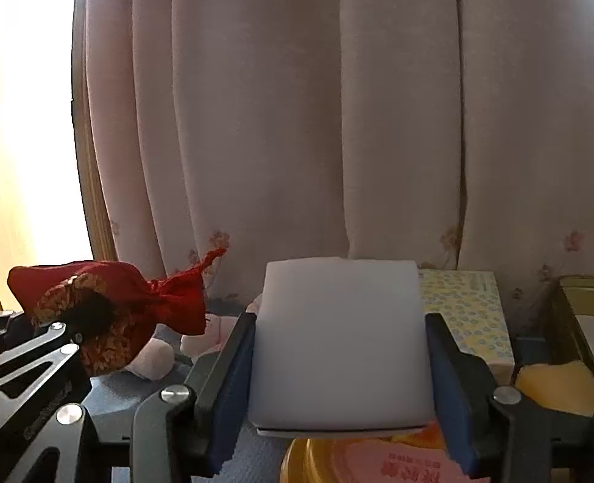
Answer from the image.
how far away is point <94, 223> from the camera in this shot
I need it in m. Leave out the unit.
0.479
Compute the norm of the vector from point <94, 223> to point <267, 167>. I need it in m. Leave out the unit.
0.319
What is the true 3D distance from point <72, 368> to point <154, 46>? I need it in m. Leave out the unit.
0.273
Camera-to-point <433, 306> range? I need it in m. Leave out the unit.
0.242
